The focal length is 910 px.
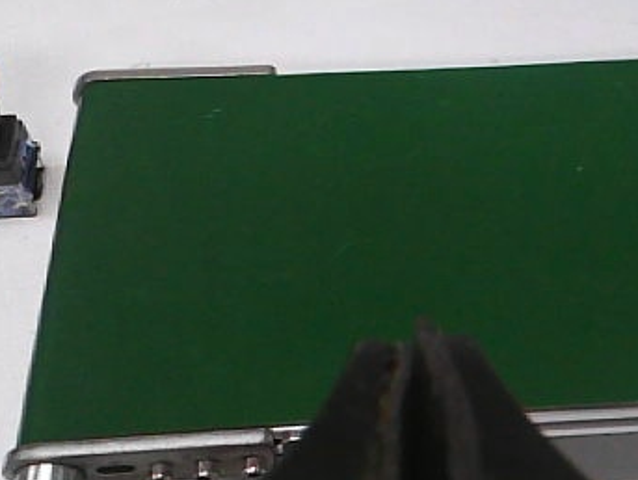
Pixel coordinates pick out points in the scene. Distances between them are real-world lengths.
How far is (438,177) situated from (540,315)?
67 millimetres

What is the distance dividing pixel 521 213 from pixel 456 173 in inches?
1.16

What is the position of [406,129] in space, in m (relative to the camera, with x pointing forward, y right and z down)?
(0.354, 0.034, -0.043)

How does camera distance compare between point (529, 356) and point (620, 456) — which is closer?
point (529, 356)

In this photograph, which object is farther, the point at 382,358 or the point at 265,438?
the point at 265,438

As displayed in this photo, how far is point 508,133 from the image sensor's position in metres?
0.350

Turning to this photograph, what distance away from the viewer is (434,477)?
10.0cm

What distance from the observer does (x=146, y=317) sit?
0.314 meters

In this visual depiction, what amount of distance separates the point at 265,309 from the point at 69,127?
19.1 centimetres

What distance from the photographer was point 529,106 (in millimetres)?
357

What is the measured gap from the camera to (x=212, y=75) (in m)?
0.373

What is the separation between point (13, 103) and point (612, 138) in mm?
290

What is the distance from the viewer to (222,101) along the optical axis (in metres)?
0.366

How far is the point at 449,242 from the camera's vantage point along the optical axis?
12.75 inches

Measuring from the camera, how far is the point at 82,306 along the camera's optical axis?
1.044 feet

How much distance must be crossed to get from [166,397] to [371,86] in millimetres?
148

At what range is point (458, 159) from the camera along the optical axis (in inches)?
13.56

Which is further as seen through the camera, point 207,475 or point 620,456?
point 620,456

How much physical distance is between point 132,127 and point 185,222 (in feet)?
0.167

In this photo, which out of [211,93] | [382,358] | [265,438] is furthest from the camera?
[211,93]

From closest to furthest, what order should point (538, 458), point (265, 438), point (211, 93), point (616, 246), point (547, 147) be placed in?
point (538, 458) < point (265, 438) < point (616, 246) < point (547, 147) < point (211, 93)

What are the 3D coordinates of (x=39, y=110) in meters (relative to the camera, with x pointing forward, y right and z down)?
(0.461, -0.136, -0.064)

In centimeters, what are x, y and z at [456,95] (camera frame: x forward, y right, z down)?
(36.2, 5.5, -5.8)
